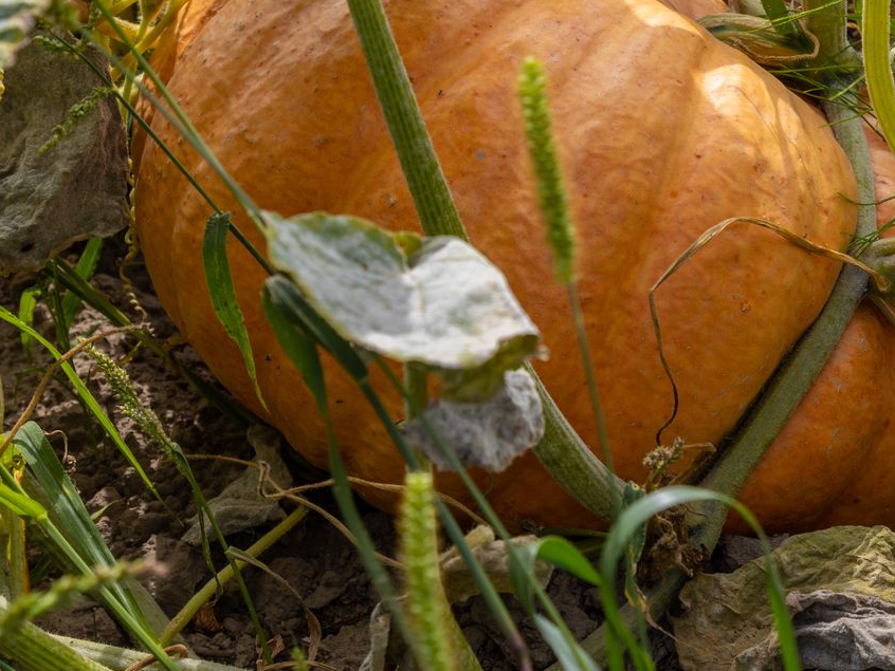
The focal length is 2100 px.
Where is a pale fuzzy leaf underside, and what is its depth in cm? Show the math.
Position in the image: (406, 296)
Endpoints: (269, 228), (531, 356)
Size in pixels = √((531 - 269)² + (356 - 228)²) = 292 px
Physical size ≈ 9.2 cm
Depth = focal length × physical size / size in pixels = 2100 × 9.2 / 292 = 66.2 cm
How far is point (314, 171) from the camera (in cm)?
95.9
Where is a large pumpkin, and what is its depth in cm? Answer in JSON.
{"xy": [623, 193], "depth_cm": 92.6}
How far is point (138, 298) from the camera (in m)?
1.170
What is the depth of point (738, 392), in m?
0.944
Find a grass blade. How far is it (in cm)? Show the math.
Position in the image: (226, 292)
Endpoints: (207, 217), (266, 409)
Size in pixels = √((266 - 207)² + (409 - 217)²) = 201 px
Physical size ≈ 8.1 cm
Depth = focal length × physical size / size in pixels = 2100 × 8.1 / 201 = 84.6 cm
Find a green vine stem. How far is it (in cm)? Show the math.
Position in the image: (808, 345)
Endpoints: (651, 609), (857, 114)
Size in pixels = √((857 - 651)² + (609 - 114)²) = 536 px
Physical size ≈ 24.7 cm
Depth = focal length × physical size / size in pixels = 2100 × 24.7 / 536 = 96.8 cm
